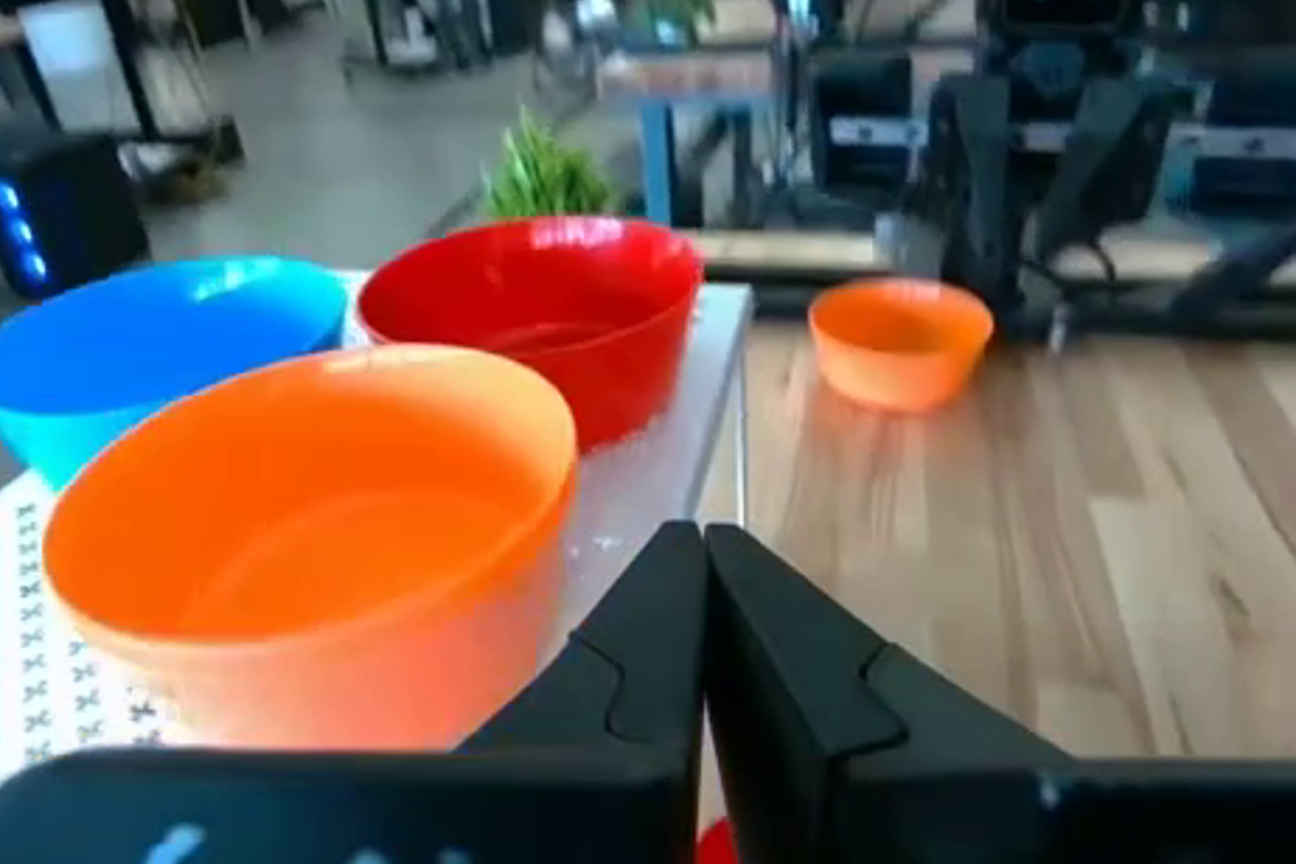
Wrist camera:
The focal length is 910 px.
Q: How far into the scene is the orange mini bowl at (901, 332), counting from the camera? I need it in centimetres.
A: 63.9 centimetres
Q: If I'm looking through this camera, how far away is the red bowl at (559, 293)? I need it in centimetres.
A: 36.7 centimetres
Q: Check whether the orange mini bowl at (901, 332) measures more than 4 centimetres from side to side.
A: Yes
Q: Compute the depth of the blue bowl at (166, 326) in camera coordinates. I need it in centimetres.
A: 33.8 centimetres
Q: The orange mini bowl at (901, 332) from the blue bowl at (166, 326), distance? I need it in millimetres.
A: 473 millimetres
